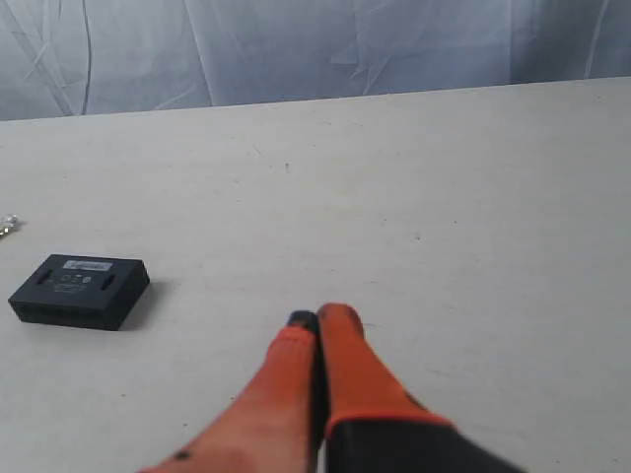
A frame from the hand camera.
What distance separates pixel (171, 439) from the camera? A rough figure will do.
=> 11 in.
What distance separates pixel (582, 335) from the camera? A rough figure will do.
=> 13 in.
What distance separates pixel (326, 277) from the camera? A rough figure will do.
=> 15 in.
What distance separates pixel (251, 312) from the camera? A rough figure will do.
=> 14 in.
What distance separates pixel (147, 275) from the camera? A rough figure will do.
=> 16 in.
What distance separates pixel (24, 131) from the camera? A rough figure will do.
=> 27 in.
